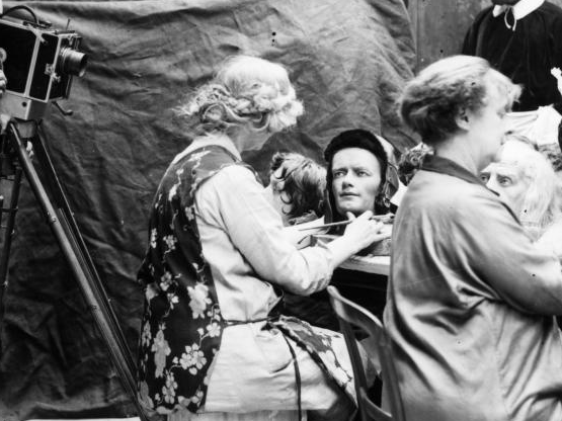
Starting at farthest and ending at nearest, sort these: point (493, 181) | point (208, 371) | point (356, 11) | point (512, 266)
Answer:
point (356, 11) > point (493, 181) > point (208, 371) > point (512, 266)

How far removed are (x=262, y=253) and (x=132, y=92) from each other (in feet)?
6.28

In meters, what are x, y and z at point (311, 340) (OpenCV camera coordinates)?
(0.08, 0.35, 3.16)

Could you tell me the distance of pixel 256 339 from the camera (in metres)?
3.05

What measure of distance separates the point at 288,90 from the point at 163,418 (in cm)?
103

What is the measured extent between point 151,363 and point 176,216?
15.9 inches

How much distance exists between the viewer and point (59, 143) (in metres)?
4.69

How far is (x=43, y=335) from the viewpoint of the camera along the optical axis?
4.68 m

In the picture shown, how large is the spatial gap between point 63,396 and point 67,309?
35 centimetres

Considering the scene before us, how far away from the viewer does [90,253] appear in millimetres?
4745

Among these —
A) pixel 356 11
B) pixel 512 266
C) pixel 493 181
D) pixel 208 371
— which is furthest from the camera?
pixel 356 11

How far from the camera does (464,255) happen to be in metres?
2.53

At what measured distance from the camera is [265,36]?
4.84 meters

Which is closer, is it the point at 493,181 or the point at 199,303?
the point at 199,303

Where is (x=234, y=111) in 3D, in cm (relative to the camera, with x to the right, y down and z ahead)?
(-13, -27, 319)

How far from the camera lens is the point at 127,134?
4729 mm

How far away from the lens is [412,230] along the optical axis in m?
2.61

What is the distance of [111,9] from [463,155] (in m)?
2.46

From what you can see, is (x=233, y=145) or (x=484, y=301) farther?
(x=233, y=145)

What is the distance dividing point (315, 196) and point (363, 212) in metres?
0.39

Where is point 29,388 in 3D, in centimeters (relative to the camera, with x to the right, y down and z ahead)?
(-102, 72, 469)

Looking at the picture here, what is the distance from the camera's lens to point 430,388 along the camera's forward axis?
99.9 inches

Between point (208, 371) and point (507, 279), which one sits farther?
point (208, 371)
